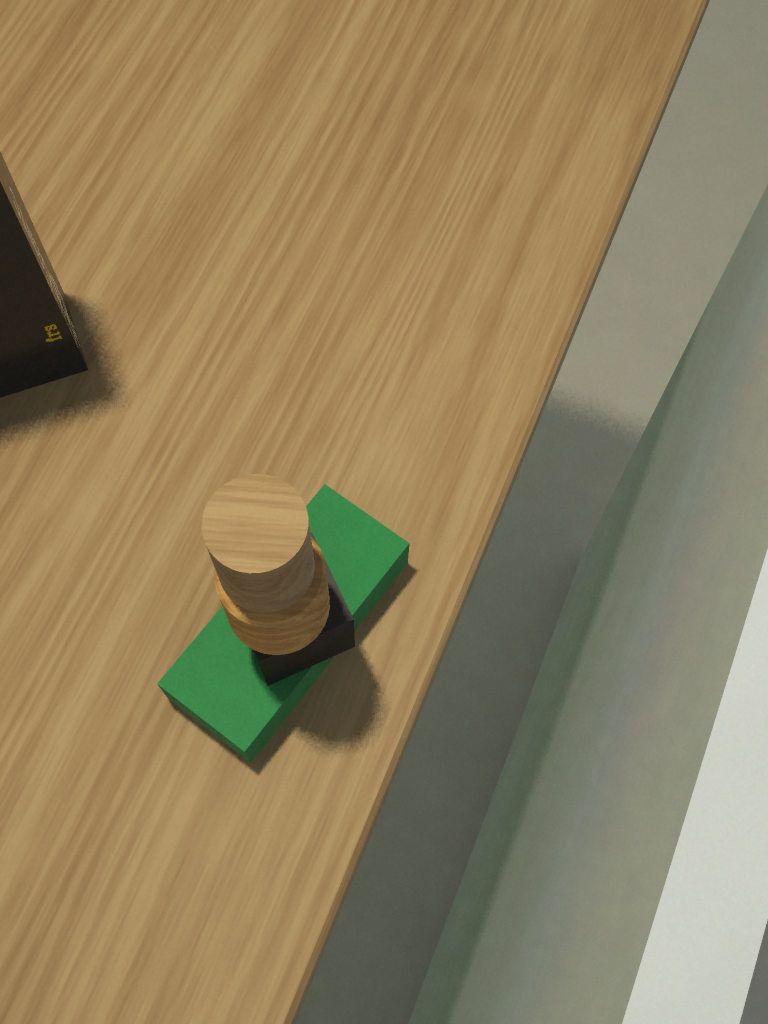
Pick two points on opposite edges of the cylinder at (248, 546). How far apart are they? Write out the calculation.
Physical size ≈ 2.5 cm
Endpoints: (211, 559), (309, 527)
Size in pixels = √((309 − 211)² + (559 − 527)²) = 103 px
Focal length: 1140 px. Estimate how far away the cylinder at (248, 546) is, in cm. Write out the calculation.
Distance from the camera = focal length × physical size ÷ size in pixels = 1140 × 2.5 ÷ 103 = 27.7 cm
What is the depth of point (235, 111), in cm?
47.4
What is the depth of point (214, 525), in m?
0.282
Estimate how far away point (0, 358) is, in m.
0.400
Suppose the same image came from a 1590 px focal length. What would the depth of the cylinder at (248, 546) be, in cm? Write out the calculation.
Distance from the camera = focal length × physical size ÷ size in pixels = 1590 × 2.5 ÷ 103 = 38.6 cm
